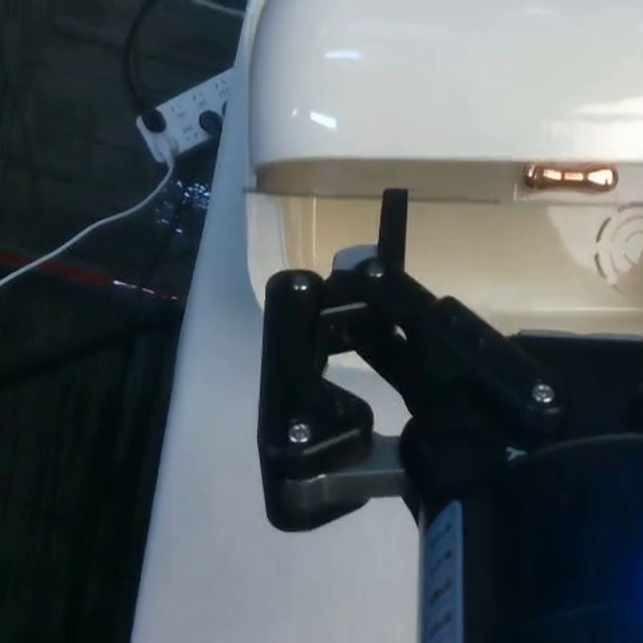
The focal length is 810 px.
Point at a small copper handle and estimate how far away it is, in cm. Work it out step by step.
Pixel: (594, 180)
Edge pixels: (523, 177), (618, 179)
Apparent span = sqrt((618 - 523)^2 + (179 - 177)^2) = 95 px
Actual span: about 4.4 cm
Depth = focal length * actual span / apparent span = 810 * 4.4 / 95 = 37.5 cm
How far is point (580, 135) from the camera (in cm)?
37.0
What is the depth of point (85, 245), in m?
1.447
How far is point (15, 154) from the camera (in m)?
1.430
